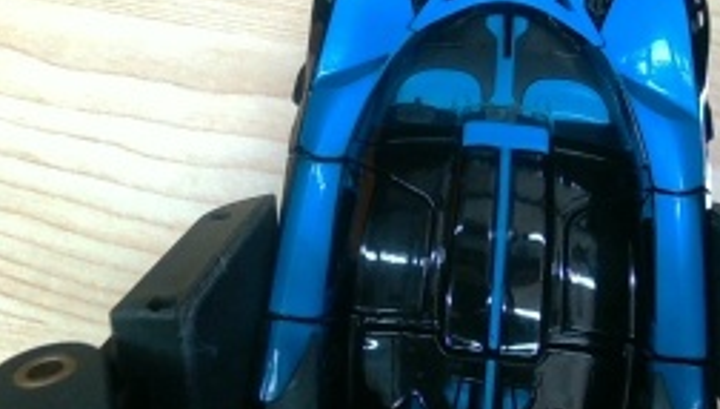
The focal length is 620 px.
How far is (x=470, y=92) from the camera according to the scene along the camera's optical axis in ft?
0.293

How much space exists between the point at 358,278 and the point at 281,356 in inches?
0.56

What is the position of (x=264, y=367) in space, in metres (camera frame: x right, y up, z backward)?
(-0.012, -0.021, -0.081)

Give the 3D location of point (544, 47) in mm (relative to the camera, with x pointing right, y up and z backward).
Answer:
(27, 23, -89)

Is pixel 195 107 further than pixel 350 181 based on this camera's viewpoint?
Yes

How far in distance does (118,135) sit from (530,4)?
119 millimetres

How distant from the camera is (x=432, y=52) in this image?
0.299ft

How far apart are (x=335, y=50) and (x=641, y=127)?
0.045 metres

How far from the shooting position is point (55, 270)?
15.8 cm

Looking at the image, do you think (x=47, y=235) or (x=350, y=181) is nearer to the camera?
(x=350, y=181)

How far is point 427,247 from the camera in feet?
0.276

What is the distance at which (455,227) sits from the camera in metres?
0.084

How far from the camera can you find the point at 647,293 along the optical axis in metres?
0.079

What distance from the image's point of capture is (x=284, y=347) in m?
0.081

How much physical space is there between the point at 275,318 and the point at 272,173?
83mm

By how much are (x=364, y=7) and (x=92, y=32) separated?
0.116 metres

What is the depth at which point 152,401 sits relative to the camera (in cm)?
6.7

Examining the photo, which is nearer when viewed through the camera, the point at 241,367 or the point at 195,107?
the point at 241,367

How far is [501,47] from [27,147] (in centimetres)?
13.4

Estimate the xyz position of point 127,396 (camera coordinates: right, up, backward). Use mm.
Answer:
(-24, -20, -67)

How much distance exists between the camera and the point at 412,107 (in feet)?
0.295
